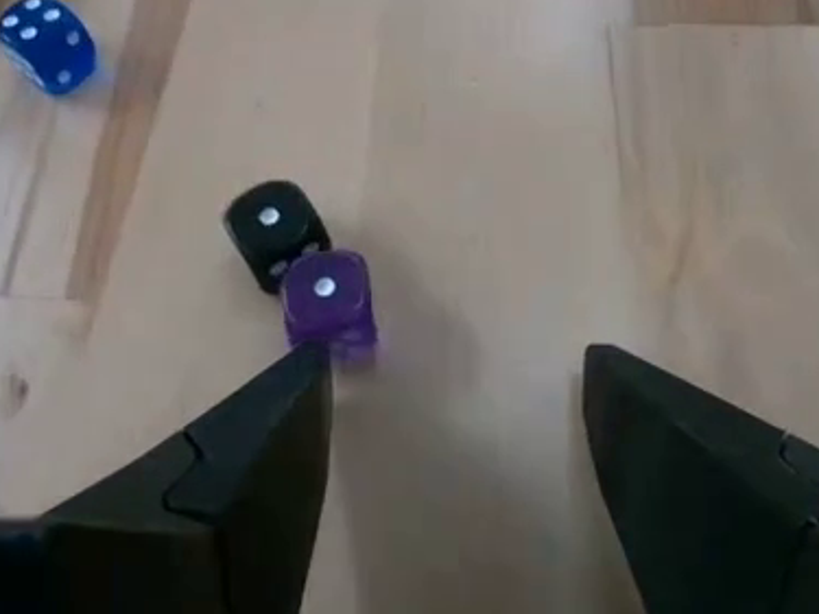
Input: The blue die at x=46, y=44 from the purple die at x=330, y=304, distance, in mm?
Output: 81 mm
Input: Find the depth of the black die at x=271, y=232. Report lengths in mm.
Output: 110 mm
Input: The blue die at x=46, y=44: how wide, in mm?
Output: 14 mm
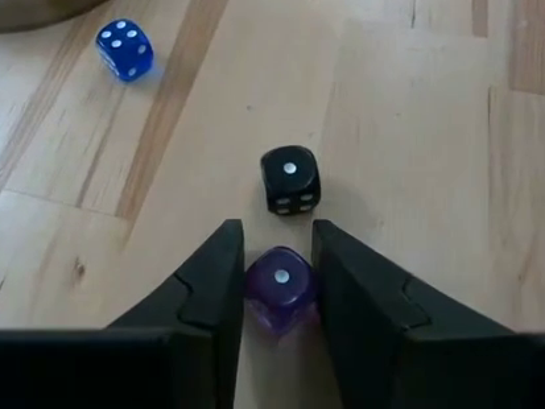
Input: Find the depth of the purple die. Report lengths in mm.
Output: 93 mm
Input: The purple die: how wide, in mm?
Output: 15 mm
